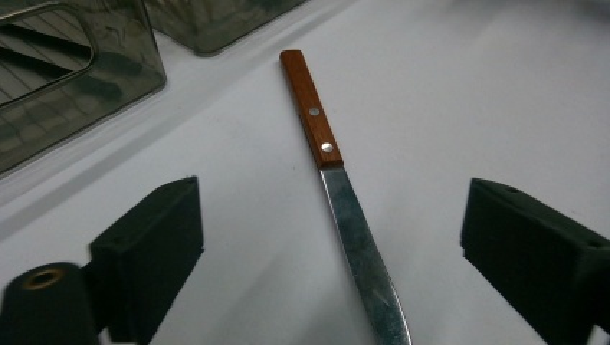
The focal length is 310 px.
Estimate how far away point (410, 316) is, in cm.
12.4
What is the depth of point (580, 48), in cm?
26.8
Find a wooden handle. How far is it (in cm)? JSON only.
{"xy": [322, 144], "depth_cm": 16.2}
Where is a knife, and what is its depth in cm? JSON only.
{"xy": [364, 262], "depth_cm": 13.1}
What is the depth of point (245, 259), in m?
0.13
